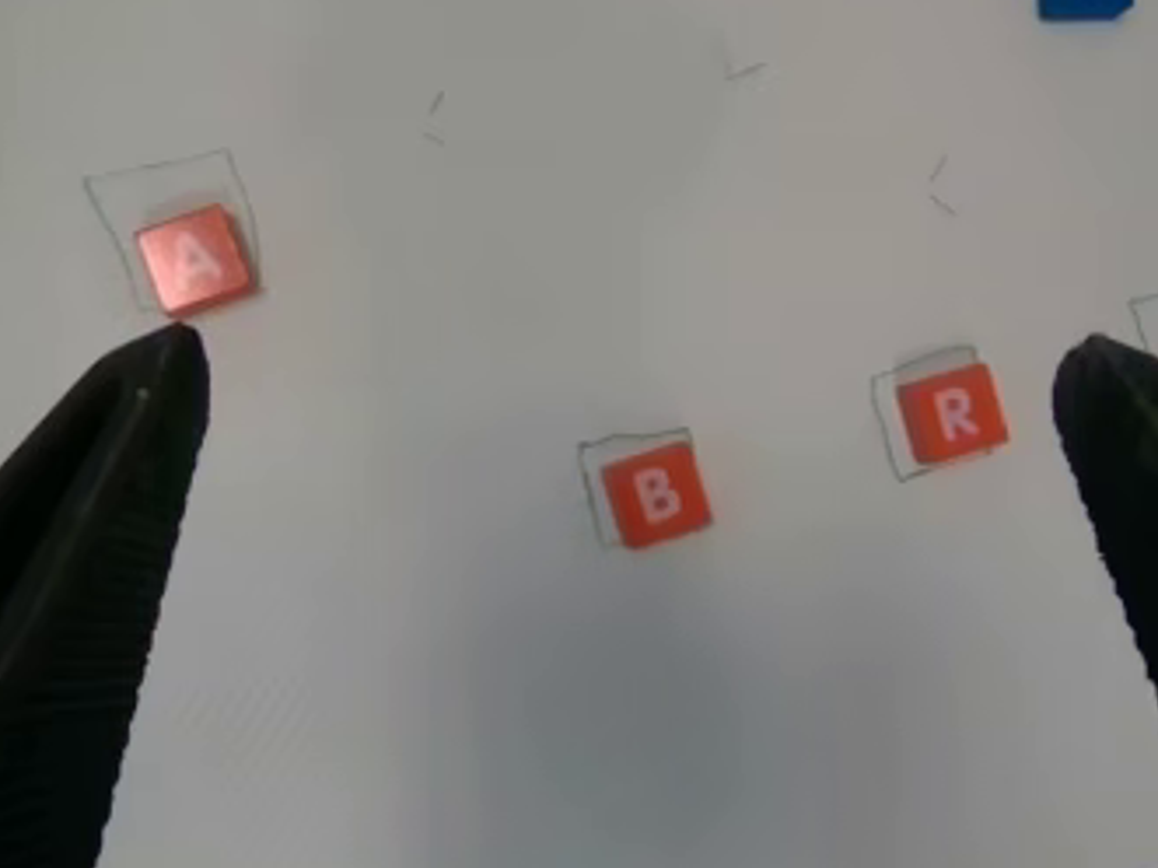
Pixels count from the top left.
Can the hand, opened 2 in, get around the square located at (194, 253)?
yep

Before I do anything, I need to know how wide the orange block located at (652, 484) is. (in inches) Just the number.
1.3

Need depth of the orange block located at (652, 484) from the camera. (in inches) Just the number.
15.0

